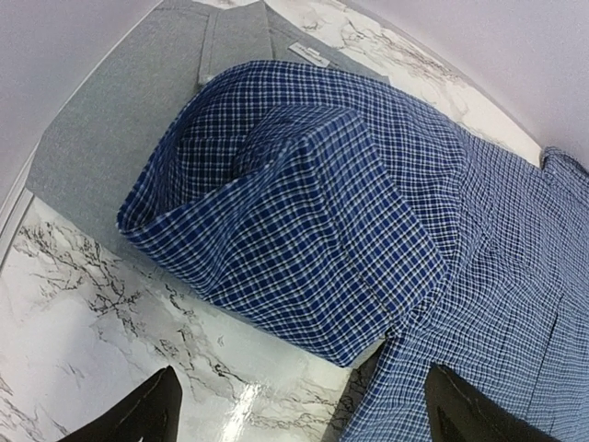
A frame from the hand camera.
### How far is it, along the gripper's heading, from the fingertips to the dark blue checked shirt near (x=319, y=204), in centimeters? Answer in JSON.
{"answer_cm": 7.5}

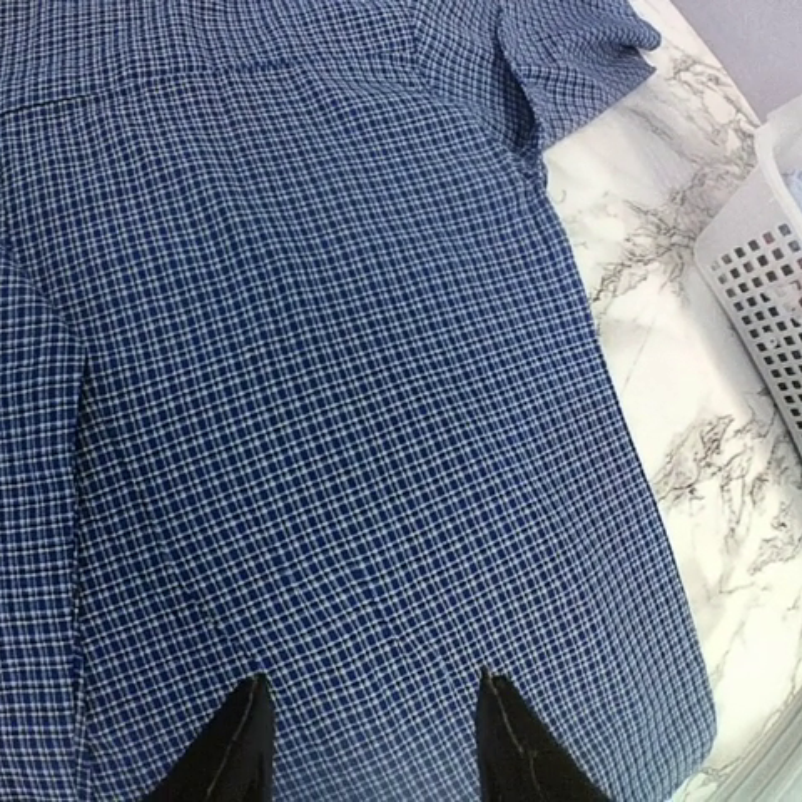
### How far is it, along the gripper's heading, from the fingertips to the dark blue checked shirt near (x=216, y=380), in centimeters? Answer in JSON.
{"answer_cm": 14.7}

